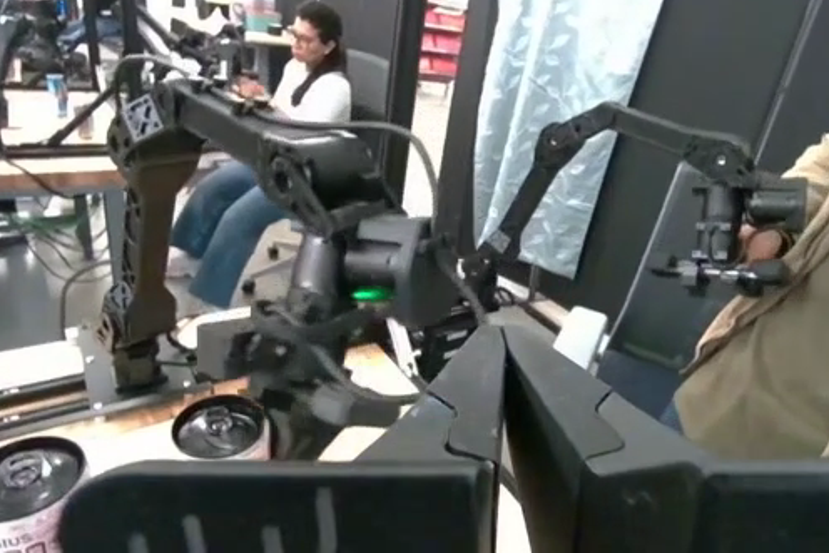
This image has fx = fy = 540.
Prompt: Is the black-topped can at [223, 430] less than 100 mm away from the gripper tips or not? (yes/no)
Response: No.

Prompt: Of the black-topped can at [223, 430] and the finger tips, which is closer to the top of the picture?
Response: The finger tips.

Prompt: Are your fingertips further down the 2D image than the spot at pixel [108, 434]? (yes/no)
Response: No.

